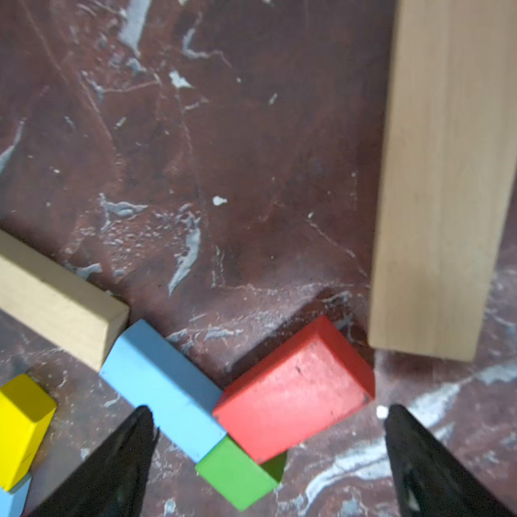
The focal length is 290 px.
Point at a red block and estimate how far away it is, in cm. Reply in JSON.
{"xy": [310, 384], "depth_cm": 10.4}
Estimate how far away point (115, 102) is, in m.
0.110
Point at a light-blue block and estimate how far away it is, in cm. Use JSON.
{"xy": [146, 370], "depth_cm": 12.6}
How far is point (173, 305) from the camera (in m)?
0.130
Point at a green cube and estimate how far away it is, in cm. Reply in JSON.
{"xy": [244, 480], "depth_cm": 12.8}
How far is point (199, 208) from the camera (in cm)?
11.3
